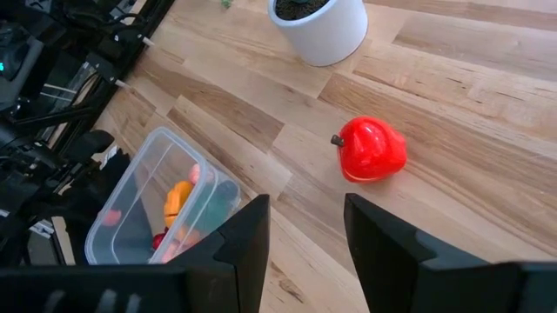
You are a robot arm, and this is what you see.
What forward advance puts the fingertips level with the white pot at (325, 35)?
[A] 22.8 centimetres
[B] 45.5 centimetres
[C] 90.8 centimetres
A
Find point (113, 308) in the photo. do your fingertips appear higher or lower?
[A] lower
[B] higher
B
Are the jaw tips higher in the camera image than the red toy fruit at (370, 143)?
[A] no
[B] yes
A
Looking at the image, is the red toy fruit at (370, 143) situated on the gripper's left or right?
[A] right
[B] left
A
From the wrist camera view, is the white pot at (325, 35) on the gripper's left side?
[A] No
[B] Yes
A
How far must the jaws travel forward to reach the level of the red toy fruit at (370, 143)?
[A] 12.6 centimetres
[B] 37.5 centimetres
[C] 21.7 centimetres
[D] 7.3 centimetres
A
